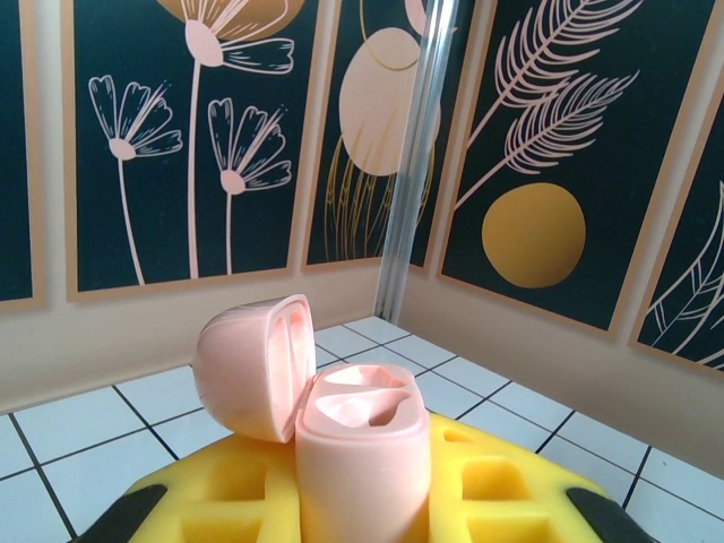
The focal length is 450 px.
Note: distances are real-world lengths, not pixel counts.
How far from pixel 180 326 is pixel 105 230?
169mm

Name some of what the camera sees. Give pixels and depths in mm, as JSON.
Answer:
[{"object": "pink charging case", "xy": [362, 453], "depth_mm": 60}]

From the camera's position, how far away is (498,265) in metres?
0.80

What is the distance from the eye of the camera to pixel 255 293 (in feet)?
2.31

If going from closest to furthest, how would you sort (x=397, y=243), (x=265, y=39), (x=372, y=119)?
(x=265, y=39), (x=372, y=119), (x=397, y=243)

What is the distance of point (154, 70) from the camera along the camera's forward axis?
0.50 meters

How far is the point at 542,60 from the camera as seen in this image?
713 millimetres

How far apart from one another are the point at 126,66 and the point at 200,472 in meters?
0.54

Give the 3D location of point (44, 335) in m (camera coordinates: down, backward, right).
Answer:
(0.069, -0.496, -0.353)

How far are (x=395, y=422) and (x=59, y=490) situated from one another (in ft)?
1.45

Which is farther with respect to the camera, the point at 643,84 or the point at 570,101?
the point at 570,101

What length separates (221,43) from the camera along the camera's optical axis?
54.7cm

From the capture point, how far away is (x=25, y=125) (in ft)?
1.41

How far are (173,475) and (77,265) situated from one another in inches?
20.61

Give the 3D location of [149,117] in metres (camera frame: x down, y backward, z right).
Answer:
(-0.181, -0.512, -0.242)

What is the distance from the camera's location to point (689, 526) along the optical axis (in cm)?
46.2

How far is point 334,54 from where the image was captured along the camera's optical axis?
0.68 m

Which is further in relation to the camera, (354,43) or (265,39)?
(354,43)
